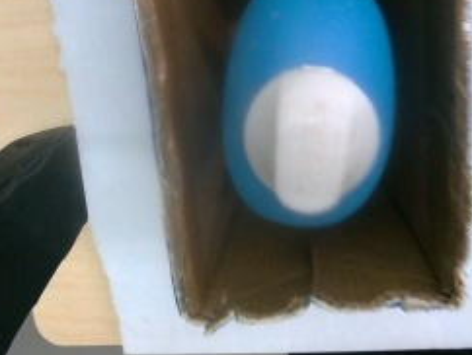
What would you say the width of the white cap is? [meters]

Approx. 0.032m.

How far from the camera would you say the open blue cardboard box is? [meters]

Approx. 0.138m.

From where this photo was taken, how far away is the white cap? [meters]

Approx. 0.095m.

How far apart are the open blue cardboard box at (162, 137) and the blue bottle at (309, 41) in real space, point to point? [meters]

Approx. 0.057m.

